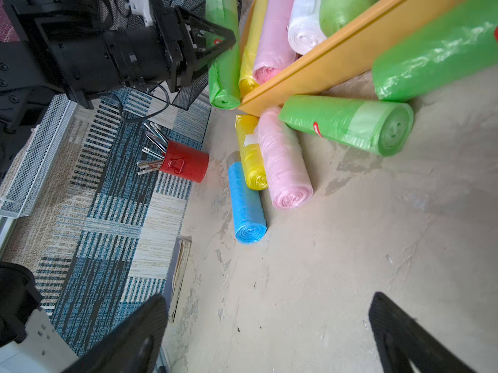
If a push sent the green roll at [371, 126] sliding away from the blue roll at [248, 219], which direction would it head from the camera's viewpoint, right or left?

right

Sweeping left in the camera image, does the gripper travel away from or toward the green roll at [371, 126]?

away from

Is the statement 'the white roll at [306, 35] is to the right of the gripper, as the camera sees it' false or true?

true

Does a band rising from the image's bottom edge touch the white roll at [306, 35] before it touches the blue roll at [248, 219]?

no

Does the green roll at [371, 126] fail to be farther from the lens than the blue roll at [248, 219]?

yes

